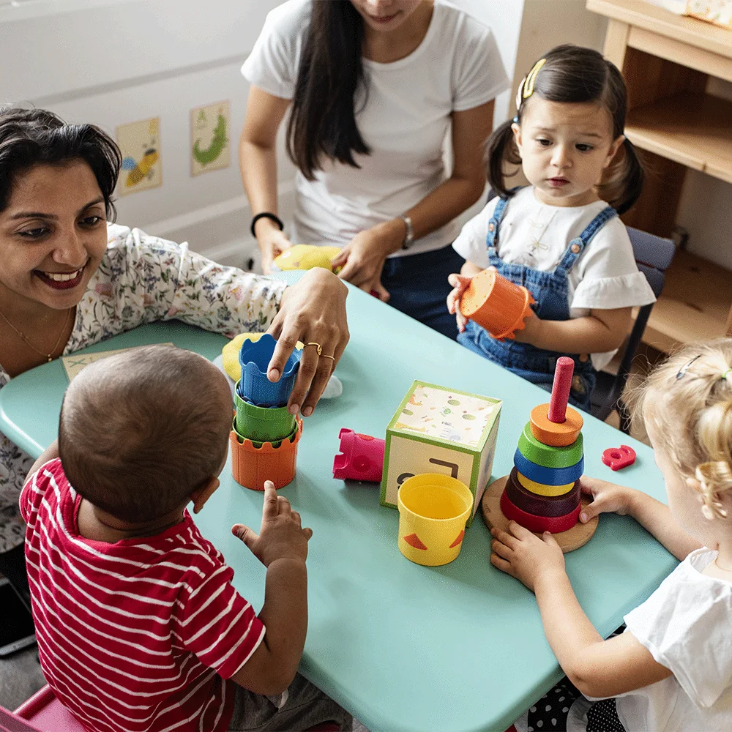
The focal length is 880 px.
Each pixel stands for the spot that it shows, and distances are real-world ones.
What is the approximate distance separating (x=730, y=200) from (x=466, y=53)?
110cm

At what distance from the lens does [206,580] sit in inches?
37.6

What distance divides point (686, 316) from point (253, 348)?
1670 millimetres

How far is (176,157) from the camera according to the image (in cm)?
274

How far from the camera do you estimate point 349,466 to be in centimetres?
121

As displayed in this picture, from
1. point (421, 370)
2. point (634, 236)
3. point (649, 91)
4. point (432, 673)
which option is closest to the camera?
point (432, 673)

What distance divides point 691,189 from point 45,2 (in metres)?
1.93

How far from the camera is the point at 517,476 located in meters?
1.15

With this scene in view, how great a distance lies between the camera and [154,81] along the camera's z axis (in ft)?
8.41

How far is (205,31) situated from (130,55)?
271mm

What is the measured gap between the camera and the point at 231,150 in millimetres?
2898

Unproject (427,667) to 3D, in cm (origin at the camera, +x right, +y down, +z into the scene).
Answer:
(7, 33, 96)

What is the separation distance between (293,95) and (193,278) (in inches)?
29.7

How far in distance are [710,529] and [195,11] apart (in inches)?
85.5

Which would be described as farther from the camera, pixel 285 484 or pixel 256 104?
pixel 256 104

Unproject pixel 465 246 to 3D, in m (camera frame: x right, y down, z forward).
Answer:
(0.21, -0.25, 1.85)

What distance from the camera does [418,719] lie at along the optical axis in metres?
0.91

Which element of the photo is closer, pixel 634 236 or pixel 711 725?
pixel 711 725

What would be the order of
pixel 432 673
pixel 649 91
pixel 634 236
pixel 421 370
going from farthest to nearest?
1. pixel 649 91
2. pixel 634 236
3. pixel 421 370
4. pixel 432 673

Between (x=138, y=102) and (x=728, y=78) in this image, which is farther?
(x=138, y=102)

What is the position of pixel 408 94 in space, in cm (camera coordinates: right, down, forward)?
(10, -64, 206)

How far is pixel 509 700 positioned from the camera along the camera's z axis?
0.94 meters

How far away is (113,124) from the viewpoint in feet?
8.23
